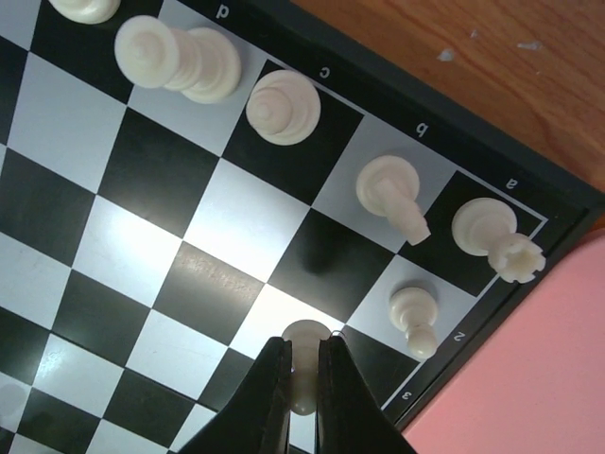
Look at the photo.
Question: What's the spatial distance between pixel (451, 159) and pixel (579, 311)?
(A) 8 centimeters
(B) 15 centimeters
Answer: (A)

Question: How far away from the viewer does pixel (212, 65) sit?
(A) 2 centimeters
(B) 1 centimeter
(C) 9 centimeters
(D) 4 centimeters
Answer: (C)

Question: Is the separation between pixel (451, 159) and the camera under 20 centimeters?
(A) No
(B) Yes
Answer: (B)

Question: Looking at this photo, what's the depth of pixel (172, 42)?
(A) 10 centimeters
(B) 5 centimeters
(C) 7 centimeters
Answer: (C)

